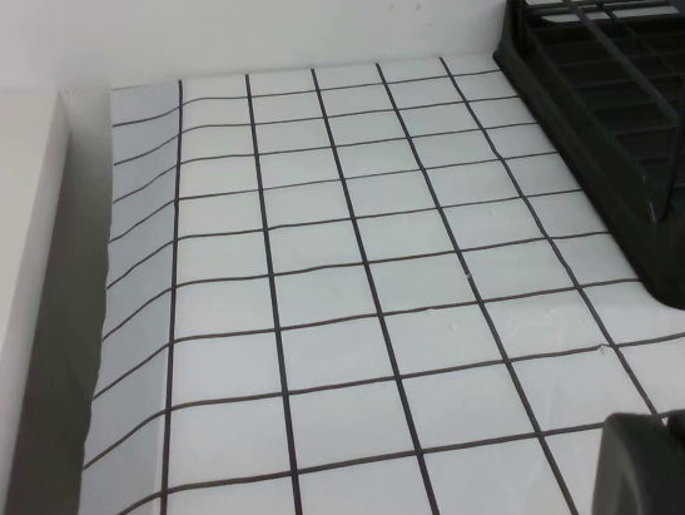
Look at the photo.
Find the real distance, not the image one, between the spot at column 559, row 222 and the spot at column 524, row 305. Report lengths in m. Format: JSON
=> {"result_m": 0.071}
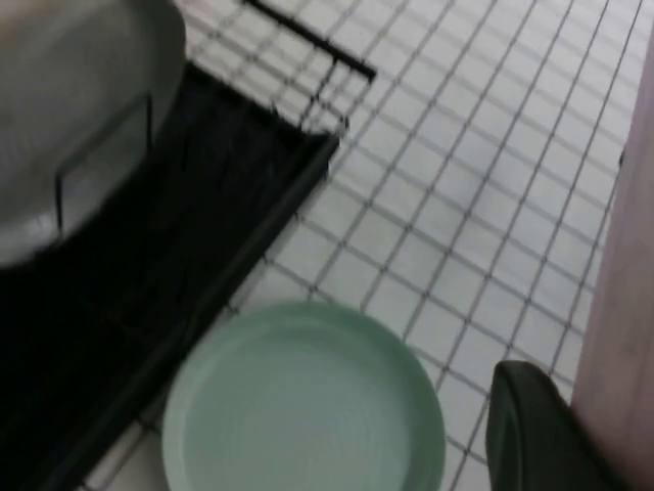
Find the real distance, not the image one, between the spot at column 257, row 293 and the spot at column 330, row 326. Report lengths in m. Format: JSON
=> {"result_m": 0.060}
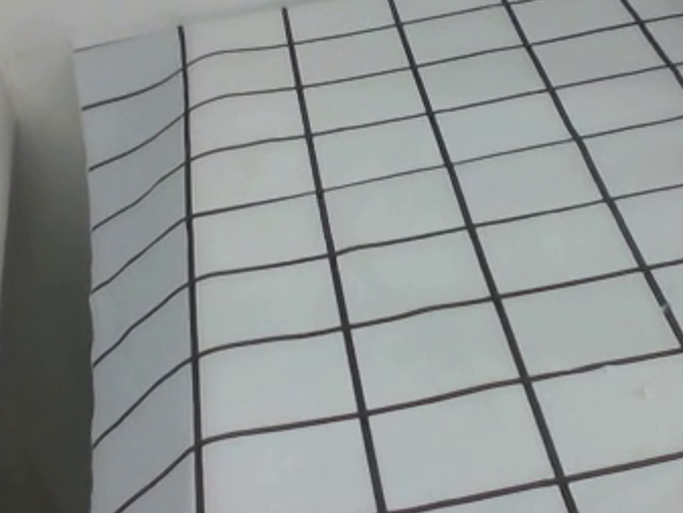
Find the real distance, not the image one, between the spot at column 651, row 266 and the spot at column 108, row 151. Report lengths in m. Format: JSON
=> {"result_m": 0.219}
